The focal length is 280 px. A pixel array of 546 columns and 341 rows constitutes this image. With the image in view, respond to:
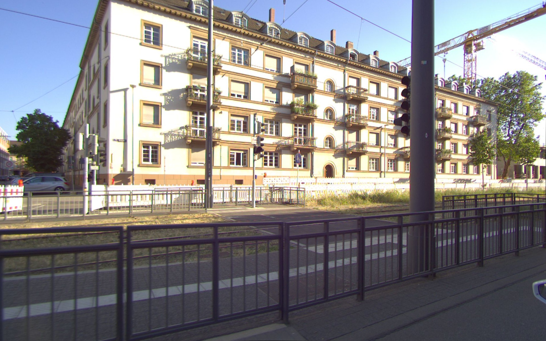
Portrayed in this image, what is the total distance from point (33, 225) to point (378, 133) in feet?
118

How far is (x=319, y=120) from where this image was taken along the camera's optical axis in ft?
104

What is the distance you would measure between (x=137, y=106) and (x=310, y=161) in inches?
700

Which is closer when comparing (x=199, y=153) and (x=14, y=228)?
(x=14, y=228)

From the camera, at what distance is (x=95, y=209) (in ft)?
36.7

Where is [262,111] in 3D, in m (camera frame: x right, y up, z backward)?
(-1.31, 5.87, -28.15)

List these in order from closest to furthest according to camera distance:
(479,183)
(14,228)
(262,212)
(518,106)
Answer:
(14,228)
(262,212)
(479,183)
(518,106)

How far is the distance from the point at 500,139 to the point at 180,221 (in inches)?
2729

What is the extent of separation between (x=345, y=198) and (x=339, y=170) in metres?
17.0

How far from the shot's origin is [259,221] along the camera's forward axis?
9001mm

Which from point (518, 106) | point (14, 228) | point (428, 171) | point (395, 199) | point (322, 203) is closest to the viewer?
point (428, 171)

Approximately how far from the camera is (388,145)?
3775cm

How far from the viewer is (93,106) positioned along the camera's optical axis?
89.8 feet

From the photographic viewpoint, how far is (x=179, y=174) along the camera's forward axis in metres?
24.2

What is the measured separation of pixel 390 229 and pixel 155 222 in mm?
7210

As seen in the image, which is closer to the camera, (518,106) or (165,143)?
(165,143)

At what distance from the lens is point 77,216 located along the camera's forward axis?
9730 mm

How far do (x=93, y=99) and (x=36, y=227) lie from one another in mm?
24491

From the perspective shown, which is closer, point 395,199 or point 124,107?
point 395,199

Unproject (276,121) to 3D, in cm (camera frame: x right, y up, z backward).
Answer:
(17, 555, -3178)

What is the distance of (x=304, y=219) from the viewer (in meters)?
9.71

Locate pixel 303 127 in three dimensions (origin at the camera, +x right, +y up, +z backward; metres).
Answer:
(3.42, 5.32, -34.13)

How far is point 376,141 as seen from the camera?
36.9m
